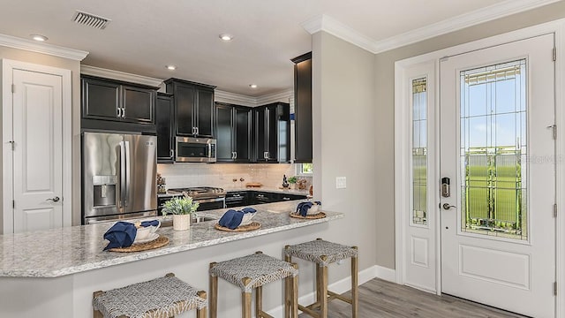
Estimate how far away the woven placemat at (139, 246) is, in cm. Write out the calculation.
Opposite edges: (109, 251), (165, 236)
Actual size ~ 32.2 cm
Apparent size = sqrt((165 - 109)**2 + (251 - 236)**2) = 58 px
Focal length ~ 320 px
Distance from the camera = focal length * actual size / apparent size = 320 * 32.2 / 58 = 177.7 cm
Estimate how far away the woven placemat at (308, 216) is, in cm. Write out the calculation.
Opposite edges: (289, 216), (326, 215)
Actual size ~ 31.1 cm
Apparent size = sqrt((326 - 289)**2 + (216 - 215)**2) = 37 px
Distance from the camera = focal length * actual size / apparent size = 320 * 31.1 / 37 = 269.0 cm
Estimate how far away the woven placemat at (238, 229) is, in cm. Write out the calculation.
Opposite edges: (214, 228), (261, 225)
Actual size ~ 32.7 cm
Apparent size = sqrt((261 - 214)**2 + (228 - 225)**2) = 47 px
Distance from the camera = focal length * actual size / apparent size = 320 * 32.7 / 47 = 222.6 cm
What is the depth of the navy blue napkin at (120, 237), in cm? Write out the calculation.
Opposite edges: (103, 235), (136, 235)
Actual size ~ 17.8 cm
Apparent size = 136 - 103 = 33 px
Distance from the camera = focal length * actual size / apparent size = 320 * 17.8 / 33 = 172.6 cm
